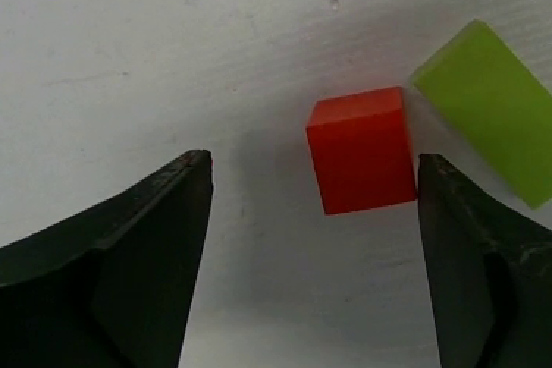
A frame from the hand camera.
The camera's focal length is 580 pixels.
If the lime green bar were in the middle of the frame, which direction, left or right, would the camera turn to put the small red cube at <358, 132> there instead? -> left
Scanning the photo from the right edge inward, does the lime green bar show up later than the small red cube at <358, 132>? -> no
